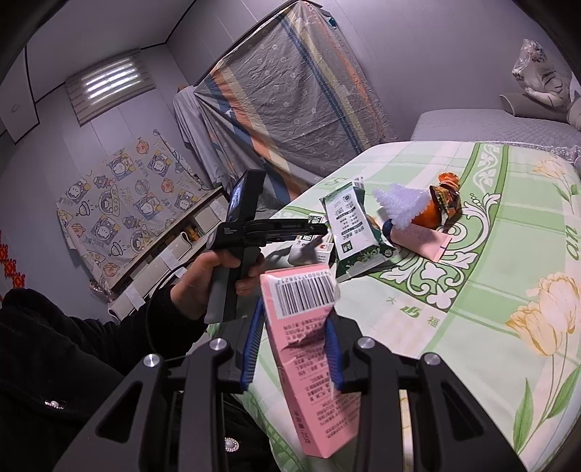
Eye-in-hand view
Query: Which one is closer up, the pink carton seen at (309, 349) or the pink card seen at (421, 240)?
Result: pink carton
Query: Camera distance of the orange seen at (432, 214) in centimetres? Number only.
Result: 27.5
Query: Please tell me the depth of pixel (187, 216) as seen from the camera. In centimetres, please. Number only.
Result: 242.5
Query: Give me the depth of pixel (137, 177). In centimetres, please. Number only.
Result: 198.1
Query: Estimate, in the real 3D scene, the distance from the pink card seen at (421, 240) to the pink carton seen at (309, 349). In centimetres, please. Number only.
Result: 24.0
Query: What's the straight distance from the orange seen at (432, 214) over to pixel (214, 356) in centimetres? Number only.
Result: 32.1
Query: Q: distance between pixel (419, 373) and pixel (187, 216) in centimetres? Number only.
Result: 271.2
